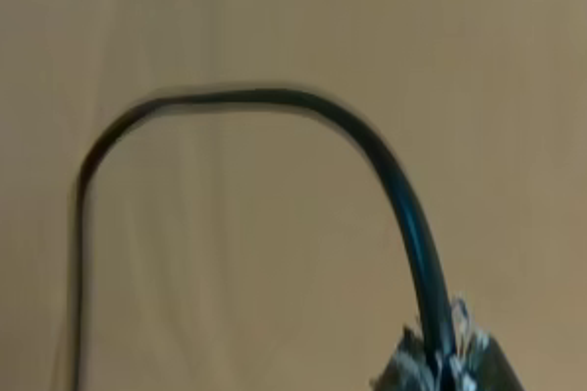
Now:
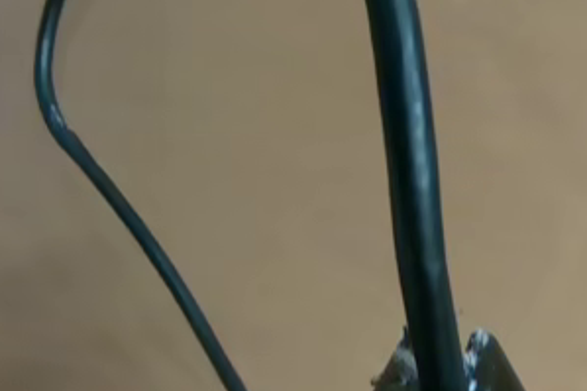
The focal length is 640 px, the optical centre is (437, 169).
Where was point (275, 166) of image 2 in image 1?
[431, 168]
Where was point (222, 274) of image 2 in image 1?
[327, 269]
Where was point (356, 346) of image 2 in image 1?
hidden
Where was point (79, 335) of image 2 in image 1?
[142, 306]
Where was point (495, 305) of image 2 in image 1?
out of view
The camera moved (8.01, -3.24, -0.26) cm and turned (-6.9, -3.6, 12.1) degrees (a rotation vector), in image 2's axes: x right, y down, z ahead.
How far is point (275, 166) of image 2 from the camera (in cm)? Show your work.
Match in image 1: (431, 168)
Lens distortion: small
Without the rotation = (431, 168) rotated by (6.9, 3.6, -12.1) degrees = (463, 88)
Parallax in x = 463 − 275 = 188 px
Pixels from centre = 463 − 437 = 26 px
Depth = (focal length × move right − pixels from centre × move ahead) ÷ parallax = (640 × 8.01 − 26 × (-0.26)) ÷ 188 = (5126.4 − (-6.76)) ÷ 188 = 5133.16 ÷ 188 = 27.3 cm
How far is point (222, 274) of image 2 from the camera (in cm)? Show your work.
Match in image 1: (327, 269)
Lens distortion: small
Without the rotation = (327, 269) rotated by (6.9, 3.6, -12.1) degrees = (384, 207)
Parallax in x = 384 − 222 = 162 px
Pixels from centre = 384 − 437 = -53 px
Depth = (focal length × move right − pixels from centre × move ahead) ÷ parallax = (640 × 8.01 − (-53) × (-0.26)) ÷ 162 = (5126.4 − 13.78) ÷ 162 = 5112.62 ÷ 162 = 31.6 cm
